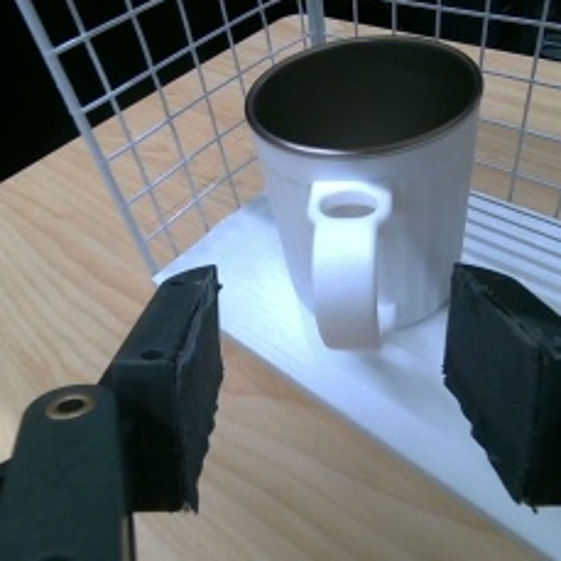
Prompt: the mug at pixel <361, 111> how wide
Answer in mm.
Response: 75

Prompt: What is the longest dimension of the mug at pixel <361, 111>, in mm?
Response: 123

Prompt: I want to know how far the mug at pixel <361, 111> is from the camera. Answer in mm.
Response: 243

